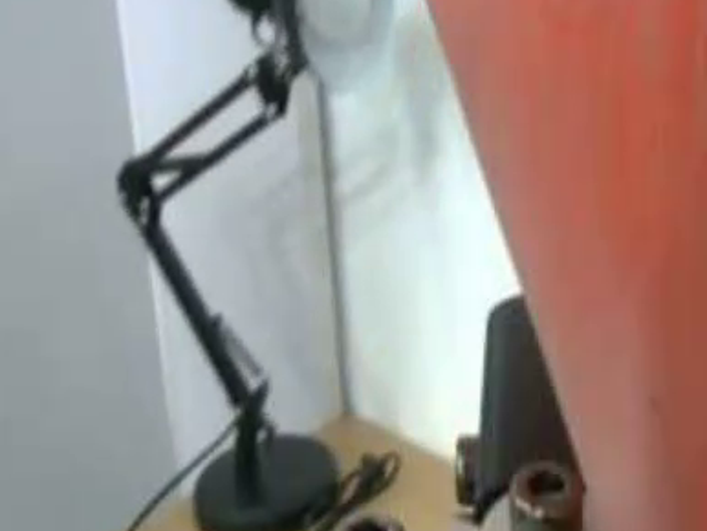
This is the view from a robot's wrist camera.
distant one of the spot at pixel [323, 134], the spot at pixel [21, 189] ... spot at pixel [21, 189]
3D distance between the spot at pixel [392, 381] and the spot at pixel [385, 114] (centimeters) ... 22.8
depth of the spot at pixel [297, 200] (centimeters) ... 105.7
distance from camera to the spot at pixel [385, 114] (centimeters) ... 96.0
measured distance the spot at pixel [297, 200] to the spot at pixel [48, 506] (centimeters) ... 51.7
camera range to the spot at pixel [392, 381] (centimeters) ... 102.2
